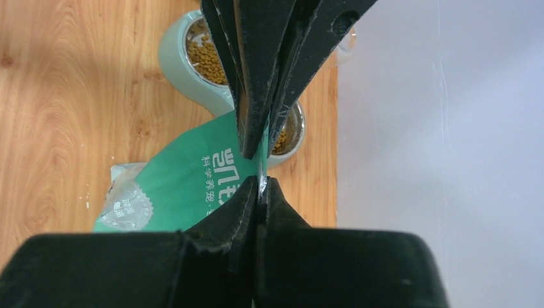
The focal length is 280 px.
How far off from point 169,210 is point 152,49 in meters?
0.338

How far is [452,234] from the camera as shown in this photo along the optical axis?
1.481ft

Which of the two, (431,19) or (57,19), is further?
(431,19)

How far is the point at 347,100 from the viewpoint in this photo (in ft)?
2.131

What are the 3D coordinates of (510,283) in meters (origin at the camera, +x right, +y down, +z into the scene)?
(0.334, 0.181, 0.389)

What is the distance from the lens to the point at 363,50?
2.051 feet

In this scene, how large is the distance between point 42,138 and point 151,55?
0.616 ft

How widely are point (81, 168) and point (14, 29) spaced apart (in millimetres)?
186

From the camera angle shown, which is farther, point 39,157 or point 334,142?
point 334,142

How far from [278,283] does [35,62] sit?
1.487 ft

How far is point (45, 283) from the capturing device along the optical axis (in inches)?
1.23

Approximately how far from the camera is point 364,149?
60.1 cm

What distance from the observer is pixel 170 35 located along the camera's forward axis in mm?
413

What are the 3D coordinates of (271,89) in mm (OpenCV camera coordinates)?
(0, -25, 107)

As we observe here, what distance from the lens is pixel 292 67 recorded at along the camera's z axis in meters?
0.098

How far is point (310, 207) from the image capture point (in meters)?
0.601

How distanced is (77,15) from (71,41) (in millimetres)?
39

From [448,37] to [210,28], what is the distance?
50.6 centimetres

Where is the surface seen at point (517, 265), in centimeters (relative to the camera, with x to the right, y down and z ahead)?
(33.9, 15.5, 38.5)

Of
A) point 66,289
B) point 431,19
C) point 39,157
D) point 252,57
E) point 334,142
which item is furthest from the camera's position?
point 334,142

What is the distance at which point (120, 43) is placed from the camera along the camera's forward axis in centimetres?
40.2

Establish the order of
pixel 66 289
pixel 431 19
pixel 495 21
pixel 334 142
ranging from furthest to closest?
pixel 334 142 → pixel 431 19 → pixel 495 21 → pixel 66 289

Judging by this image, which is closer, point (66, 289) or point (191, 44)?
point (66, 289)
